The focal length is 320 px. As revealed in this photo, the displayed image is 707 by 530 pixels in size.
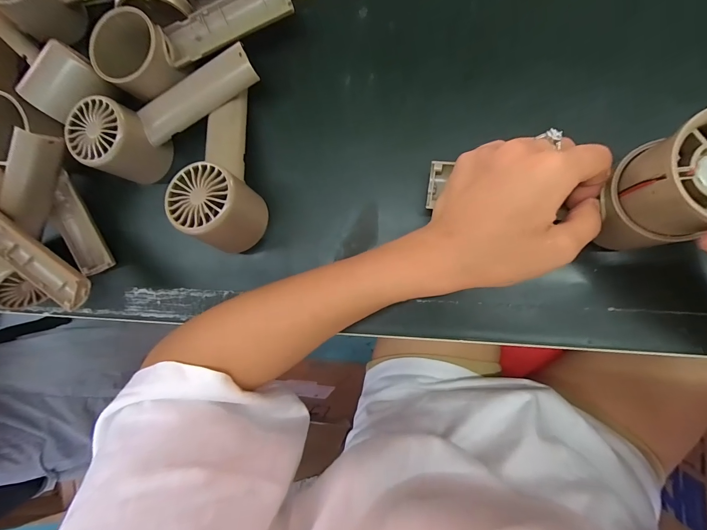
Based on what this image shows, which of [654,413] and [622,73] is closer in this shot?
[622,73]

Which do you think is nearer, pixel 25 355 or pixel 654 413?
pixel 654 413

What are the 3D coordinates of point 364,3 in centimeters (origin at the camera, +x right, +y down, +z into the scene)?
(0.9, -21.5, 26.3)

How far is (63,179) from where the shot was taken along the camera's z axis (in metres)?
0.282

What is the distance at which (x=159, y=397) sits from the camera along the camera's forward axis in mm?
203

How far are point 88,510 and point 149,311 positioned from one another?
0.581ft

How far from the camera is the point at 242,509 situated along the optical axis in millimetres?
159

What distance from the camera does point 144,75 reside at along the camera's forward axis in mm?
252

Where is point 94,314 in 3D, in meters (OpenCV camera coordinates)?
(-0.247, 0.047, 0.305)

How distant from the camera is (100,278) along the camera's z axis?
1.002 ft

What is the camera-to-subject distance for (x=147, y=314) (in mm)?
295

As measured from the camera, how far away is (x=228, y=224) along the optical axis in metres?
0.225

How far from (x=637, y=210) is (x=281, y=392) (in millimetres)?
263

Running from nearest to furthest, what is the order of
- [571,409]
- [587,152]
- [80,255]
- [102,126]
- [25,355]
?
[587,152] < [102,126] < [80,255] < [571,409] < [25,355]

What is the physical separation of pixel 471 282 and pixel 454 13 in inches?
8.63

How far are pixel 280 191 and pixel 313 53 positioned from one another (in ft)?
0.394

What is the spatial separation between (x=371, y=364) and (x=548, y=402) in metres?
0.225

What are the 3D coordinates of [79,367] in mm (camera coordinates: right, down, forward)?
(-488, 184, 572)

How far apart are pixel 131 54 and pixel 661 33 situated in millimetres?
401

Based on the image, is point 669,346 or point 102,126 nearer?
point 669,346

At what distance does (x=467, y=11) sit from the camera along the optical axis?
0.251 m

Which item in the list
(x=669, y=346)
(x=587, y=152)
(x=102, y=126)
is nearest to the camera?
(x=587, y=152)

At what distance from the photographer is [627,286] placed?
24.2 centimetres
